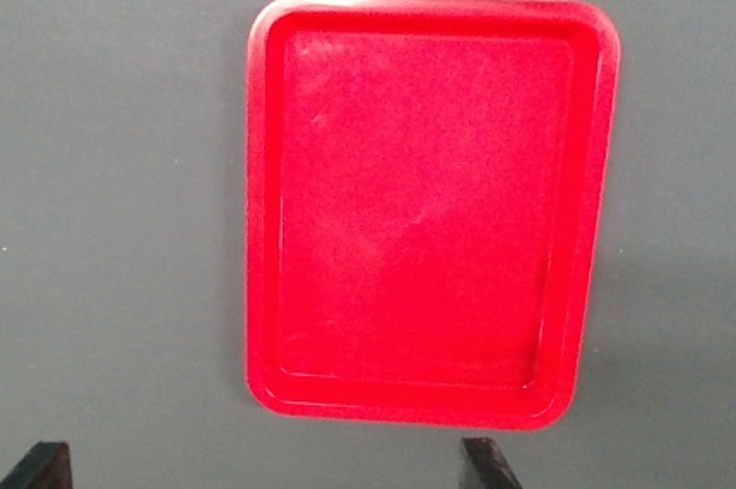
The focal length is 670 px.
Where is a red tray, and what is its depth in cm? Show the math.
Pixel: (428, 132)
Edge pixels: (247, 206), (598, 217)
Apparent span = √((598 − 247)² + (217 − 206)²) = 351 px
Physical span ≈ 26.3 cm
Depth = focal length × physical span / apparent span = 670 × 26.3 / 351 = 50.2 cm
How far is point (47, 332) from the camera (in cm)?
57.9
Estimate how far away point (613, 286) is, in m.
0.534
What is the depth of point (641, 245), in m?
0.524
